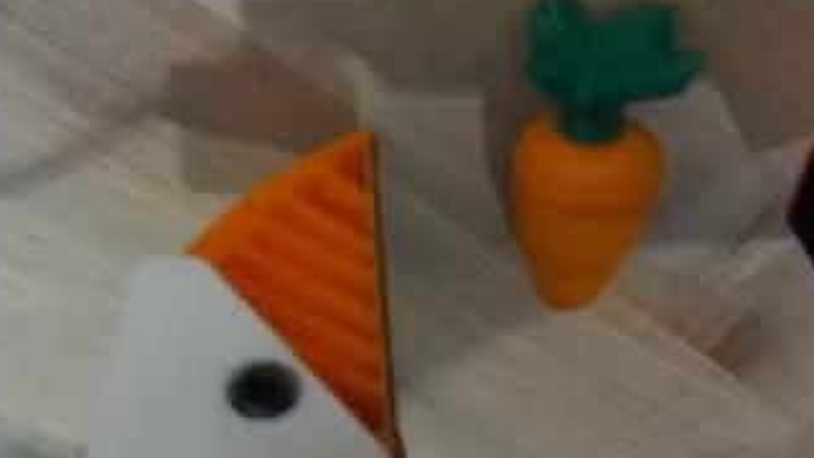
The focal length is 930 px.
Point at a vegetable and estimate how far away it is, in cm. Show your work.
Pixel: (609, 59)
Endpoints: (517, 145), (663, 162)
Apparent size = √((663 − 517)² + (162 − 145)²) = 147 px
Actual size ≈ 2.8 cm
Distance from the camera = focal length × actual size / apparent size = 930 × 2.8 / 147 = 17.7 cm
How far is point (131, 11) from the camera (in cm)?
17.7
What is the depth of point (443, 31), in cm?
18.1
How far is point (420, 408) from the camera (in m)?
0.238
